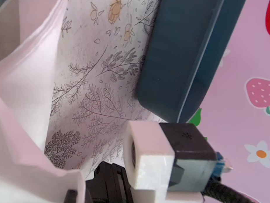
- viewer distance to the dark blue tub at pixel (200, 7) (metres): 0.219
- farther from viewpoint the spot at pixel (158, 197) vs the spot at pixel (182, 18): spot at pixel (182, 18)
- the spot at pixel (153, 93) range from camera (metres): 0.272
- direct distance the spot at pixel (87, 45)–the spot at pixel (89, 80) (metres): 0.036
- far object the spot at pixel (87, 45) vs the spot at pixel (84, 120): spot at pixel (84, 120)
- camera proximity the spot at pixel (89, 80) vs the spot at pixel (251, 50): spot at pixel (89, 80)
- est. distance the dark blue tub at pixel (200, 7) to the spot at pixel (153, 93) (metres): 0.104
